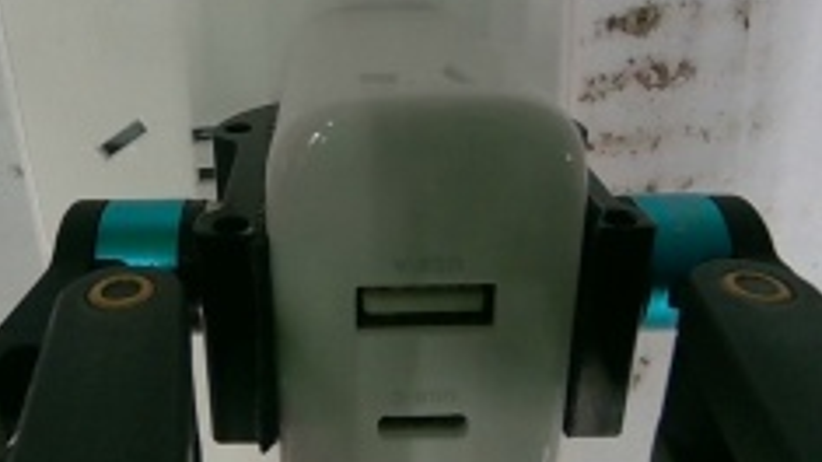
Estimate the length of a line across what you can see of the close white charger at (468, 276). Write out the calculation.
Physical size ≈ 3.0 cm
Endpoints: (274, 276), (575, 276)
Apparent size = 575 - 274 = 301 px
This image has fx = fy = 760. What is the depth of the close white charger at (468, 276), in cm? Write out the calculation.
Distance = focal length * physical size / apparent size = 760 * 3.0 / 301 = 7.6 cm
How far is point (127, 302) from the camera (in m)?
0.072
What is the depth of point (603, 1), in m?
0.140
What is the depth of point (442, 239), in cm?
7.5
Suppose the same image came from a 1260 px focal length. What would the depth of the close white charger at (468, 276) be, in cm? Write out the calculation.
Distance = focal length * physical size / apparent size = 1260 * 3.0 / 301 = 12.6 cm
